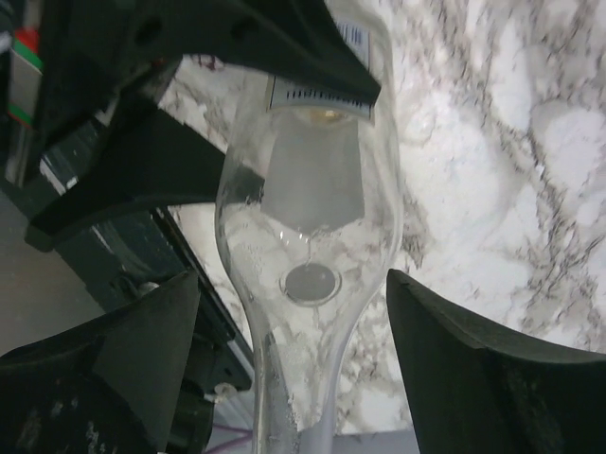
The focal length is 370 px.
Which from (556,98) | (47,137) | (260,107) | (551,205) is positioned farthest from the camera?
(551,205)

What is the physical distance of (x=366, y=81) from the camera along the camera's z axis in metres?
0.156

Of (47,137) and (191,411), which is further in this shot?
(191,411)

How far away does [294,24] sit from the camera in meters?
0.131

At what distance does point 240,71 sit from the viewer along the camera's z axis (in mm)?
265

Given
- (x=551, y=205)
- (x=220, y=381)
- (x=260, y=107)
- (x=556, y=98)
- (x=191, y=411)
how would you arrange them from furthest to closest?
(x=220, y=381) → (x=191, y=411) → (x=551, y=205) → (x=556, y=98) → (x=260, y=107)

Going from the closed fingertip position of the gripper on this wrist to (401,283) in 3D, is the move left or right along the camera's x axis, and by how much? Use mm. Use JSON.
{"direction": "right", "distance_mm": 38}

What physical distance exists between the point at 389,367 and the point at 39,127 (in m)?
0.427

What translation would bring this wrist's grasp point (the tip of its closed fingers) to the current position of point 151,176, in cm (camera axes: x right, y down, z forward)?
(-7.2, -4.6, 3.6)

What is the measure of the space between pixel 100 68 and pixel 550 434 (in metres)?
0.135

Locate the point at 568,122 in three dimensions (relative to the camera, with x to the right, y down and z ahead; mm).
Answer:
(189, -77, 263)

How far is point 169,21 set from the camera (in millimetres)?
87

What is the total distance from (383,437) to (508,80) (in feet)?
1.664

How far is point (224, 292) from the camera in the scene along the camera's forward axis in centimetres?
39.5

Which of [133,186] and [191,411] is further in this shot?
[191,411]

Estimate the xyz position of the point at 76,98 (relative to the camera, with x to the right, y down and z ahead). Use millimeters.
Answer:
(-69, -39, 110)

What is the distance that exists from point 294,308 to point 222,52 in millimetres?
89

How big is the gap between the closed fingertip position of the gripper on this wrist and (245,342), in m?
0.321

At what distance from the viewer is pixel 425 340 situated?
99mm

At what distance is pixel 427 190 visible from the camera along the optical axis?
1.000 ft

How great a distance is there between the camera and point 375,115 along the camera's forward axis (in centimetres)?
16.5

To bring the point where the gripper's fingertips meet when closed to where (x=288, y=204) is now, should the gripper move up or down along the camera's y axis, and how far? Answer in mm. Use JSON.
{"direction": "up", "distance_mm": 29}

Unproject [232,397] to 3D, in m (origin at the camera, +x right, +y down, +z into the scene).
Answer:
(-0.100, 0.228, 0.501)

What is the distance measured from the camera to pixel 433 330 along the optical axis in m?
0.092

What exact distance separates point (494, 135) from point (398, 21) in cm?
11.0

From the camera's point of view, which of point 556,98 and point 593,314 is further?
point 593,314

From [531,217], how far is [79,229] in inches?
12.83
